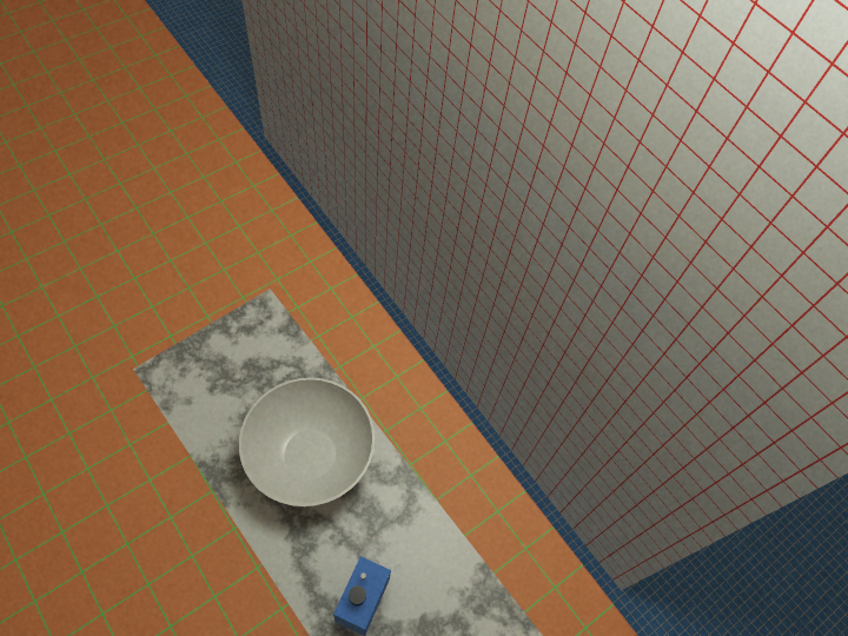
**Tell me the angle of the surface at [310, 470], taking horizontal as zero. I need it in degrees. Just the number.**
0

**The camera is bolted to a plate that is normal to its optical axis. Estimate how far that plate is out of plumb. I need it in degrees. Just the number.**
61

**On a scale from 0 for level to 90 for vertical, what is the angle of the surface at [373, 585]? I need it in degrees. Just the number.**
0

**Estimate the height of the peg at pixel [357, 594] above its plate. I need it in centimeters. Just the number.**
1.2

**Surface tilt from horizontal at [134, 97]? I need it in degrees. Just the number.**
0

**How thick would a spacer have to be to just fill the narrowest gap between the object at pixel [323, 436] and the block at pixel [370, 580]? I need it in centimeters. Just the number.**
7.0

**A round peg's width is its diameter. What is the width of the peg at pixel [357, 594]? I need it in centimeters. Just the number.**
1.8

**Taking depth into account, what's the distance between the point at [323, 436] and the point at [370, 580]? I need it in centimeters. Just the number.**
20.1

